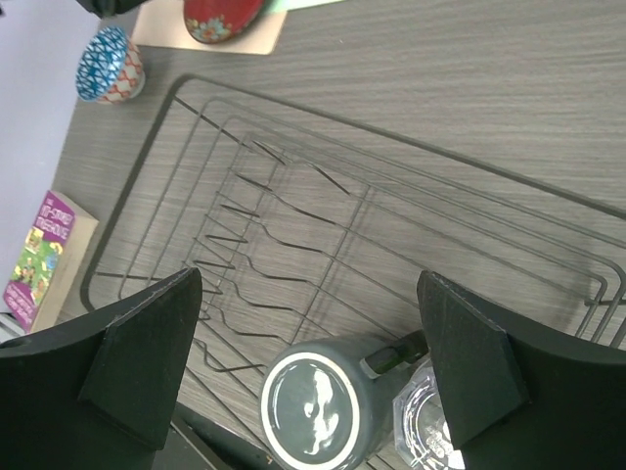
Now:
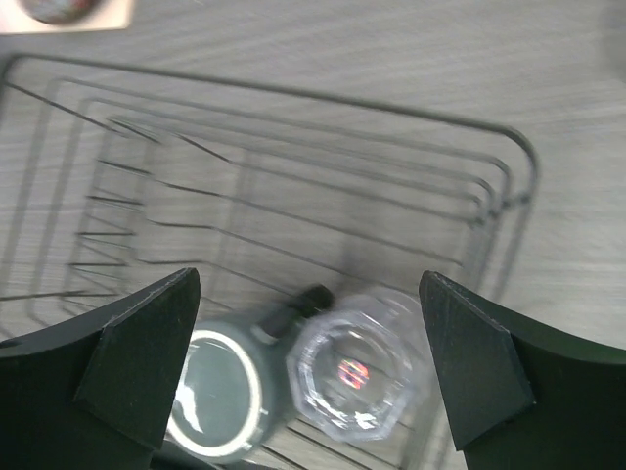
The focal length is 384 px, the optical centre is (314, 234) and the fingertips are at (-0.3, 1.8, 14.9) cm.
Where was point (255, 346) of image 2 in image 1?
[359, 377]
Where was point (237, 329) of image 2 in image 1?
[343, 358]
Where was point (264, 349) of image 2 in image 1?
[366, 381]
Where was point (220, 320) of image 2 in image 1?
[326, 345]
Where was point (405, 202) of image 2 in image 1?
[512, 263]
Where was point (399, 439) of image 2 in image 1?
out of view
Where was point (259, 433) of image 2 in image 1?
[351, 460]
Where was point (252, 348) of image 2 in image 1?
[356, 378]
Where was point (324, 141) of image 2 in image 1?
[435, 189]
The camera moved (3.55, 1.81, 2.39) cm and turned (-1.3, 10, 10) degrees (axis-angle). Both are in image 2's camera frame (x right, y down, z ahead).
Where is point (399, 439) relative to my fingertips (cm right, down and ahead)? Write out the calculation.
Match in image 1: out of view, so can't triangulate
Depth ≈ 28.8 cm
Right of the camera = (x - centre x) * depth / focal length = (399 - 314) * 28.8 / 384 = 6.4 cm
Down from the camera = (y - centre y) * depth / focal length = (439 - 234) * 28.8 / 384 = 15.4 cm
From the fingertips = (right, down, depth) - fingertips = (6.4, 15.4, 28.8) - (-0.3, 1.8, 14.9) = (6.7, 13.6, 13.9) cm
Between the fingers? no
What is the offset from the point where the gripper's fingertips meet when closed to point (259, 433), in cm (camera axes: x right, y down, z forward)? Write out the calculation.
Match in image 1: (351, 460)
Lens distortion: small
Corrected for the turn = (351, 460) rotated by (1.3, -10, -10) degrees = (321, 442)
Shift in x = 321 - 259 = 62 px
Pixels from centre = 321 - 314 = 7 px
Depth = (focal length * move right - pixels from centre * move ahead) / shift = (384 * 3.55 - 7 * 2.39) / 62 = (1363.2 - 16.73) / 62 = 1346.47 / 62 = 21.7 cm
Right of the camera = (x - centre x) * depth / focal length = (259 - 314) * 21.7 / 384 = -3.1 cm
Down from the camera = (y - centre y) * depth / focal length = (433 - 234) * 21.7 / 384 = 11.2 cm
From the fingertips = (right, down, depth) - fingertips = (-3.1, 11.2, 21.7) - (-0.3, 1.8, 14.9) = (-2.8, 9.4, 6.8) cm
Between the fingers? no
